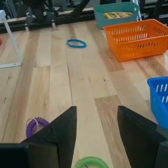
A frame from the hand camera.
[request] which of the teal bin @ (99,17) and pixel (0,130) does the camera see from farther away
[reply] The teal bin @ (99,17).
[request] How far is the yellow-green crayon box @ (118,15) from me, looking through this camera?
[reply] 0.555 metres.
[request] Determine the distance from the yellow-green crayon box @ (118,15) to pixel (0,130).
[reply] 0.523 metres.
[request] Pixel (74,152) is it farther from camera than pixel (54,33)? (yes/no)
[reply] No.
